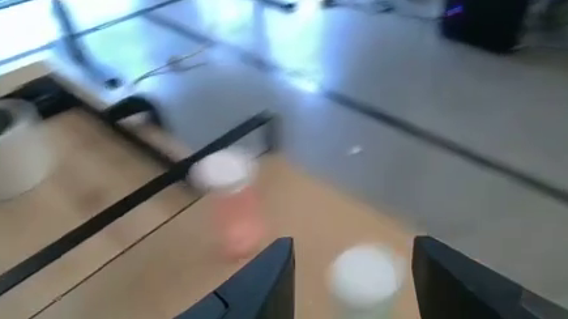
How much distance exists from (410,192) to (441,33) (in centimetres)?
149.3

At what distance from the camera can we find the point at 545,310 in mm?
62

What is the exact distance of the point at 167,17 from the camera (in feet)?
9.674

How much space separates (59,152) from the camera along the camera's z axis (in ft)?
1.888

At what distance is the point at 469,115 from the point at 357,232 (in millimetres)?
1876

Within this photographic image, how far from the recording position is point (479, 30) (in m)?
2.406

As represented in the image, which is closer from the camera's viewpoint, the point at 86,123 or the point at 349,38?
the point at 86,123

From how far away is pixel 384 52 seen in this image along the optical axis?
2.489 metres

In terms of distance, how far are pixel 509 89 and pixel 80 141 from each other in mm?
2154

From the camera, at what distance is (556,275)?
4.185 ft

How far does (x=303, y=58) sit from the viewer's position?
2.457 m

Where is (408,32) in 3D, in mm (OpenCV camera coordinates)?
(801, -816, 2691)

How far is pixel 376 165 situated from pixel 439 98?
24.90 inches

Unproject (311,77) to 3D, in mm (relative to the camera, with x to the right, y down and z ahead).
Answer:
(154, -435, 2285)

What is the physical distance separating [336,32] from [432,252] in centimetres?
278.2

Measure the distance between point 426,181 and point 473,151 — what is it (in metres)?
0.310

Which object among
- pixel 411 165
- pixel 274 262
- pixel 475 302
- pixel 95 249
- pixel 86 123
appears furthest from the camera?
pixel 411 165

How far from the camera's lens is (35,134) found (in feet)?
1.734

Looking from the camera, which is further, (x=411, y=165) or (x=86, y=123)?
(x=411, y=165)

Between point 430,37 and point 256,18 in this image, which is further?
point 256,18

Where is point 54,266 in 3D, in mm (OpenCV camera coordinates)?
(-178, 83, 339)

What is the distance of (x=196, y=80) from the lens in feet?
7.552

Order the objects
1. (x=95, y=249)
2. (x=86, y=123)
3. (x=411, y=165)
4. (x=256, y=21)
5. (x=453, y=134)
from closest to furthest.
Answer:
(x=95, y=249) < (x=86, y=123) < (x=411, y=165) < (x=453, y=134) < (x=256, y=21)
